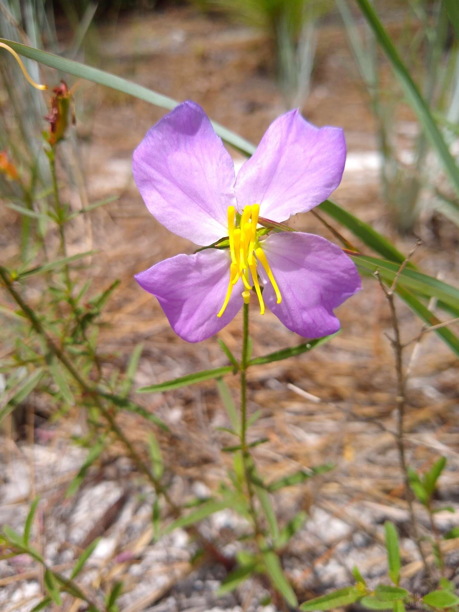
### Let's figure out how wide the purple flower at (x=234, y=213) is. Roughly is fine.
4 cm

### Give me the longest visible dimension of the flower center. Roughly is fine.
2 cm

### In this picture, how far from the camera is the purple flower at (x=234, y=213)?
A. 17 cm B. 29 cm C. 11 cm D. 6 cm
C. 11 cm

### Tell me: the green stem at (x=245, y=426) or the flower center, which is nearer the camera?
A. the flower center B. the green stem
A. the flower center

### Across, is the pale purple petal at (x=186, y=175) bigger than 4 cm?
A. Yes B. No
B. No

